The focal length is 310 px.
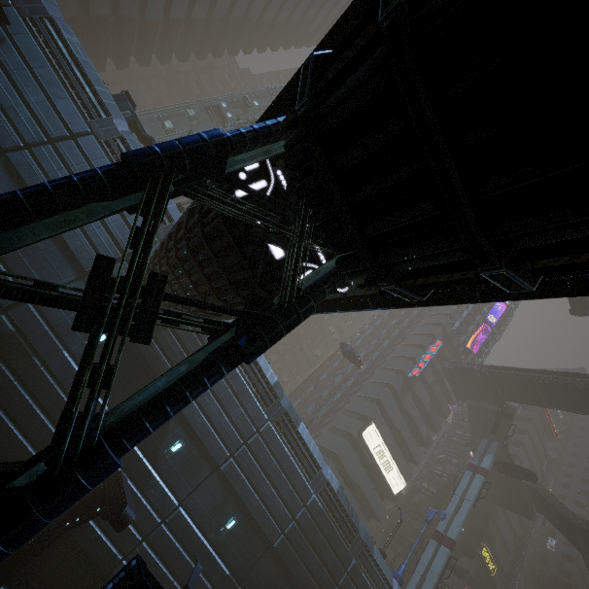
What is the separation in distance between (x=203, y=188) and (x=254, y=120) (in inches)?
1332

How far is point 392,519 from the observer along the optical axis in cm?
4771

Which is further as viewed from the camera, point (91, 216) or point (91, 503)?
point (91, 503)

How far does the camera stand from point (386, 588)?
23.2 meters

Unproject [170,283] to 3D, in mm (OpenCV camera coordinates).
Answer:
(-4783, -440, 12105)

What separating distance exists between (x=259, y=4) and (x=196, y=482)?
55214 millimetres

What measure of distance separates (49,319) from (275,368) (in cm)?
5198

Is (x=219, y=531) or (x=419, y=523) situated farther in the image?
(x=419, y=523)

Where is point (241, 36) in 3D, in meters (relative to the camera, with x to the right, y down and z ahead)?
(-7.92, -38.78, 46.12)

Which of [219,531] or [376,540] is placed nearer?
[219,531]

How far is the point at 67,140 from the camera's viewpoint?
1464 cm

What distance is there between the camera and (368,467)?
3984cm

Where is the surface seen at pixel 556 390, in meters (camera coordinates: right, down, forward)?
(30.48, 11.11, 35.88)

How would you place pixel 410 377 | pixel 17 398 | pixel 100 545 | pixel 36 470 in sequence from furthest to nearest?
pixel 410 377
pixel 100 545
pixel 17 398
pixel 36 470

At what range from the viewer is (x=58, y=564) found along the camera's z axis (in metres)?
13.4

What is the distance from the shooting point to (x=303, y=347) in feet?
216

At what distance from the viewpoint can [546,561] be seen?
61433 mm

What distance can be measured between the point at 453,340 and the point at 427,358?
32.4 feet

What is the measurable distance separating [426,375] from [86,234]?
45146 millimetres

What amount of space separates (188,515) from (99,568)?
3.91 meters

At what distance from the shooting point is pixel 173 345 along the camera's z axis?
53.6ft

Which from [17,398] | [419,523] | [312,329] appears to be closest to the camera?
[17,398]

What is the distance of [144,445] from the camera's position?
15.4m
